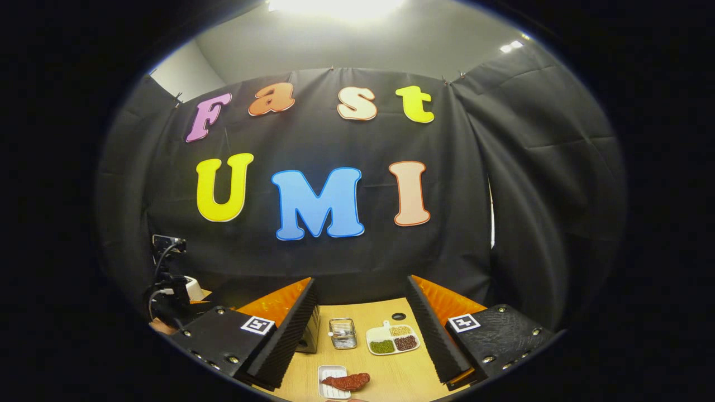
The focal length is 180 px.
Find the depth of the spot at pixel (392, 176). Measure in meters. The camera is 0.712 m from the spot at pixel (392, 176).
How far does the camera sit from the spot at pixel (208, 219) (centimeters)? Its depth is about 56.3 cm.
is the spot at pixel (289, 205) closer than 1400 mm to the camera yes
